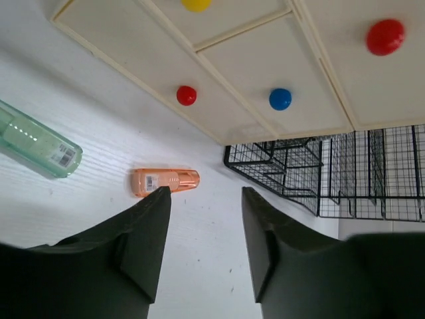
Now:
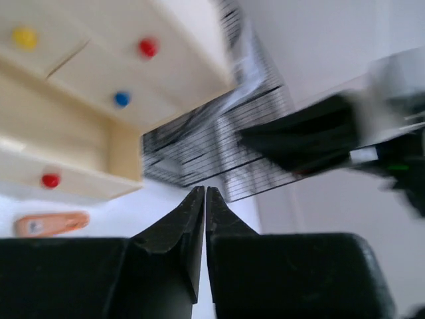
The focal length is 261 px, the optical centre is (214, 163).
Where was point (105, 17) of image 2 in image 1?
out of view
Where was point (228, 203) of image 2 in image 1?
[316, 217]
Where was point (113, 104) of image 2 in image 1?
[262, 101]
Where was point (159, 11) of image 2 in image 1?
out of view
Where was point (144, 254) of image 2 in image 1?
on the gripper
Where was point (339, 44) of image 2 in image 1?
out of view
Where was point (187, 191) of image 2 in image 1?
[285, 199]
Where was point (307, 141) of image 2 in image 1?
moved
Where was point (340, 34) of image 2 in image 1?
out of view
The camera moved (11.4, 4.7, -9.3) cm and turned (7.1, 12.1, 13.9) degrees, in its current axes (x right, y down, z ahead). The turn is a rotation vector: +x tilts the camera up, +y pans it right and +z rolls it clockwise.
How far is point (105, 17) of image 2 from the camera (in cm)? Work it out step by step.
In image 1: out of view, so can't triangulate
Depth ≈ 23.6 cm
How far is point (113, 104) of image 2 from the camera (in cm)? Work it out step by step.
In image 1: (262, 101)
Lens distortion: small
Without the rotation = (262, 101) rotated by (-7.1, -12.1, -13.9) degrees = (195, 132)
Disparity in x = 195 − 113 = 82 px
Pixels from centre = 195 − 214 = -19 px
Depth = (focal length × move right − pixels from centre × move ahead) ÷ disparity = (261 × 11.4 − (-19) × (-9.3)) ÷ 82 = (2975.4 − 176.7) ÷ 82 = 2798.7 ÷ 82 = 34.1 cm
